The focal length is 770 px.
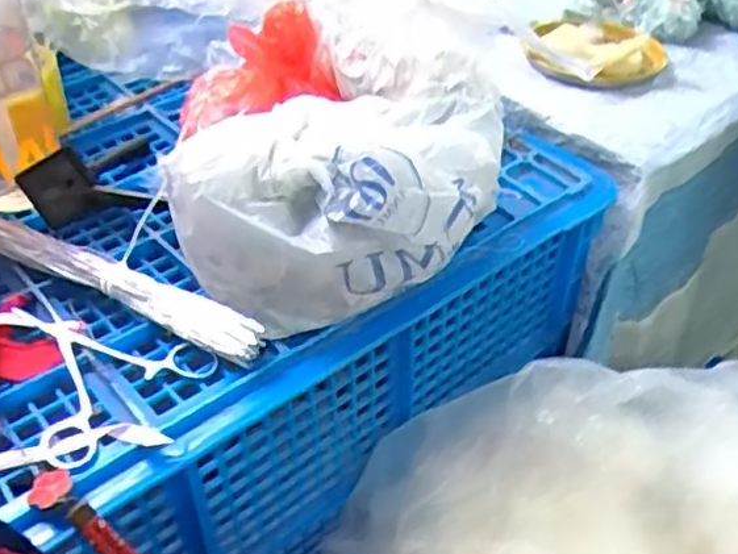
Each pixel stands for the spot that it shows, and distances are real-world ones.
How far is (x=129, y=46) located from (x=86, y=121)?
0.087 m

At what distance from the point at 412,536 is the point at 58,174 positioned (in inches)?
14.79

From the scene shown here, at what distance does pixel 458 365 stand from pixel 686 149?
282mm

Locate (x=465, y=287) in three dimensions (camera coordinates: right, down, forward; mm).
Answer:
(70, 8, 553)

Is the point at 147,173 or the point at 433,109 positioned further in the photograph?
the point at 147,173

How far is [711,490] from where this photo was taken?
1.918 feet

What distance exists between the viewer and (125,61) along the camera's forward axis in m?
0.737

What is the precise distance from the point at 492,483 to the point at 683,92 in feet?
1.433

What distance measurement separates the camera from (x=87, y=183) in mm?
603

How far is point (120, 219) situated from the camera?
613mm

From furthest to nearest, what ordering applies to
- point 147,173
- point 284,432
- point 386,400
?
point 147,173 → point 386,400 → point 284,432

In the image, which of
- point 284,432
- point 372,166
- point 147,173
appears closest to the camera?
point 372,166

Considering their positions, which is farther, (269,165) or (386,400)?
(386,400)

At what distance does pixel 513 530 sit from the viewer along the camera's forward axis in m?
0.535

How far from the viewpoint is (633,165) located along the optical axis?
2.168 ft

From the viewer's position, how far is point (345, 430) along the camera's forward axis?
0.553 m

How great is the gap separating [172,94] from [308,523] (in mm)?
422

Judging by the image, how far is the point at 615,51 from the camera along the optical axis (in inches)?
29.28

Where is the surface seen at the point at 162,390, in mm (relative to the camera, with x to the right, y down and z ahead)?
(-126, 69, 473)

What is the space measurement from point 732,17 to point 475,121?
0.481 metres

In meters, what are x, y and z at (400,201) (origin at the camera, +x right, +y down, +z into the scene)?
(0.019, -0.045, 0.460)

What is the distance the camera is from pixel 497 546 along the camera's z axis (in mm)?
534
